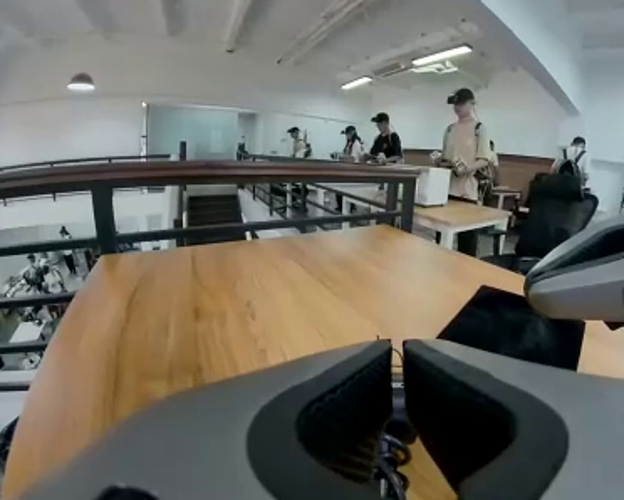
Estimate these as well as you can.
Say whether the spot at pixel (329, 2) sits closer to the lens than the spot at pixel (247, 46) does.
yes
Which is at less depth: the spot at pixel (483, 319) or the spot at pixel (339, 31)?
the spot at pixel (483, 319)
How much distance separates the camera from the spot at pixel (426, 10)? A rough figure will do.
8 ft
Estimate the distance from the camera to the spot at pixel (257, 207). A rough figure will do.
15 ft
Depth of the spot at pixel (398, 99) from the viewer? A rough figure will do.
17 ft
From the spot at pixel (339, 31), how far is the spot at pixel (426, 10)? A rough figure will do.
5 ft
